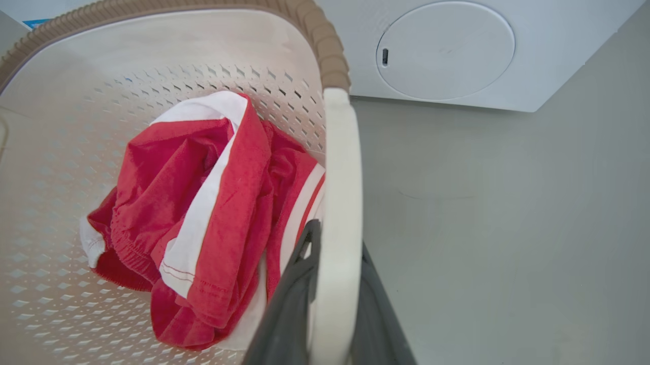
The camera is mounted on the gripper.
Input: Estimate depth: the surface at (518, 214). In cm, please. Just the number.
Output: 18.5
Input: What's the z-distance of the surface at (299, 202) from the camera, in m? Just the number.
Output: 0.182
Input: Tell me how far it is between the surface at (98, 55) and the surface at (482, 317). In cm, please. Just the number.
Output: 34.0
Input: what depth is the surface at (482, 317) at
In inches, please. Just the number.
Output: 7.2
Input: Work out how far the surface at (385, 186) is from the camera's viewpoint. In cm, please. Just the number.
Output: 22.1
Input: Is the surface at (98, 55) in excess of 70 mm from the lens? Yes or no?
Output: yes
